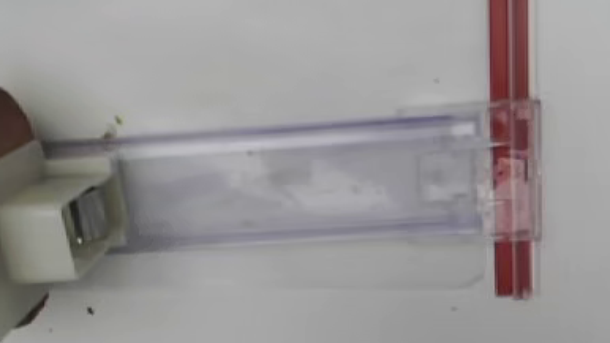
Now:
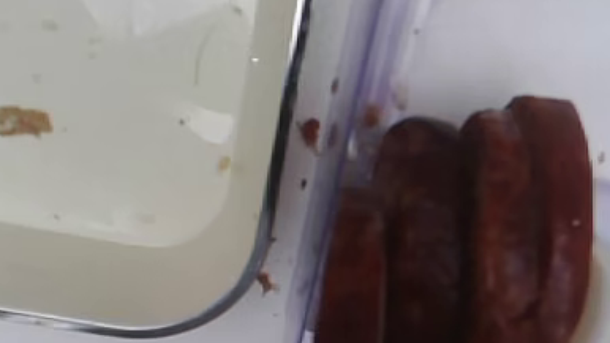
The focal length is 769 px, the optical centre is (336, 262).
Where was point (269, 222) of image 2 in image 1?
out of view
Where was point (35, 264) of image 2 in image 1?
out of view
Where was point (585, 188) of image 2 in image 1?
out of view
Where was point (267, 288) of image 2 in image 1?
out of view
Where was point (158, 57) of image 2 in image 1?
out of view
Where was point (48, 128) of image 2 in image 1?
out of view
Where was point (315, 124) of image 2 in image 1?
out of view
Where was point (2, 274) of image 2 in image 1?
out of view
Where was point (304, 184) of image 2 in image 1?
out of view
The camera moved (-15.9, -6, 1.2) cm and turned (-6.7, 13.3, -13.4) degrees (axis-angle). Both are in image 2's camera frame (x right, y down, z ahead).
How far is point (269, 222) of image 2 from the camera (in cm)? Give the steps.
Match in image 1: out of view, so can't triangulate
Depth ≈ 15.6 cm
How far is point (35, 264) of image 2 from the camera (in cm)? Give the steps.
Match in image 1: out of view, so can't triangulate
Depth ≈ 17.7 cm
